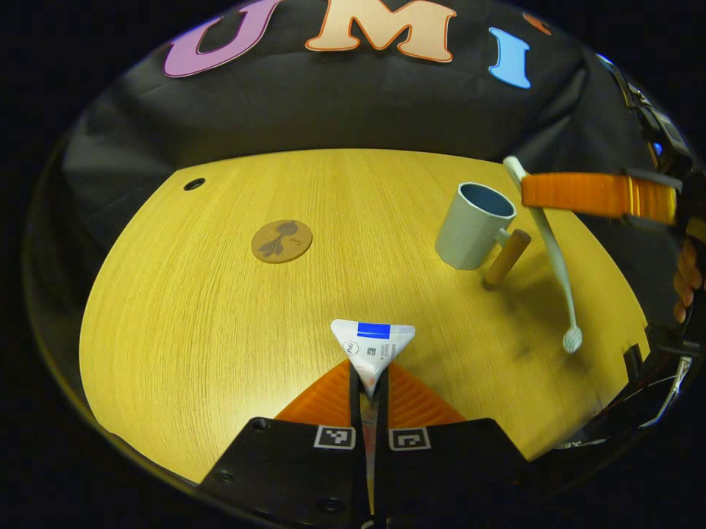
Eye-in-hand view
From the lens, the white toothpaste tube at (x=372, y=345) is about 0.124 meters away.
The real-world distance between the pale blue cup at (x=473, y=224) and the white toothpaste tube at (x=372, y=345) is approximately 0.170 meters.
In this image, the depth of the spot at pixel (x=535, y=414) is roughly 0.128 meters.
The range from the camera to the wooden desktop at (x=197, y=308) is 0.198 meters.
The camera's distance to the pale blue cup at (x=473, y=224) comes out to 0.210 meters.
distance from the round brown coaster at (x=282, y=240) to the wooden desktop at (x=197, y=308) is roughly 0.128 meters
The picture puts the round brown coaster at (x=282, y=240) at a depth of 0.259 meters.
The real-world distance between the spot at pixel (x=310, y=220) and the spot at pixel (x=393, y=198) is approximately 0.135 meters.
